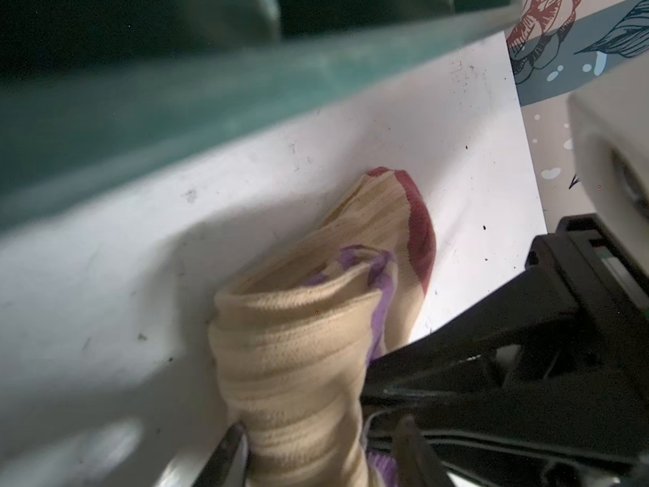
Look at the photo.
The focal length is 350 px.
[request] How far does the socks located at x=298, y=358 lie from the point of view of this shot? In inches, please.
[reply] 3.8
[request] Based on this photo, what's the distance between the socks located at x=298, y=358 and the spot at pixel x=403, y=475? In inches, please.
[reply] 1.4
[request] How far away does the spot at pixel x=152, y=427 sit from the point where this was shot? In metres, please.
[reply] 0.096
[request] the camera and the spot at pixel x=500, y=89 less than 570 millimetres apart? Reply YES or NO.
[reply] YES
